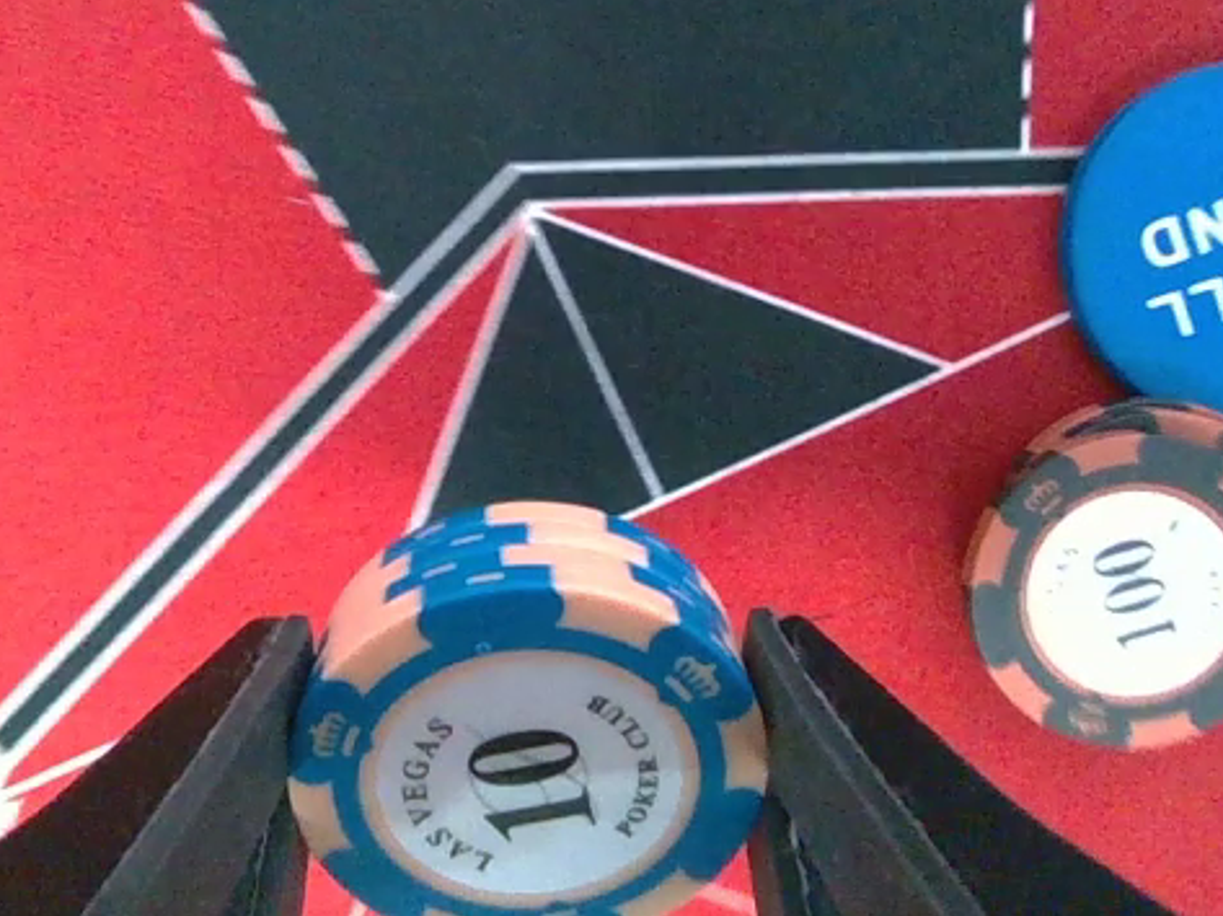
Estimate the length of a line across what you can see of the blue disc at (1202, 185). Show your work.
Physical span ≈ 4.4 cm
Edge pixels: (1202, 68), (1202, 402)
Span in the image = 402 − 68 = 334 px
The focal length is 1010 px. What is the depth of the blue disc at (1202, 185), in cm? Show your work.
Depth = focal length × physical span / span in the image = 1010 × 4.4 / 334 = 13.3 cm
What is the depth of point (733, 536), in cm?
13.4
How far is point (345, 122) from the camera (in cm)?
13.5
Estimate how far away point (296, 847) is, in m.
0.089
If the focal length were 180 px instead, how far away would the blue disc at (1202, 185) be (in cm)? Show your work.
Depth = focal length × physical span / span in the image = 180 × 4.4 / 334 = 2.4 cm
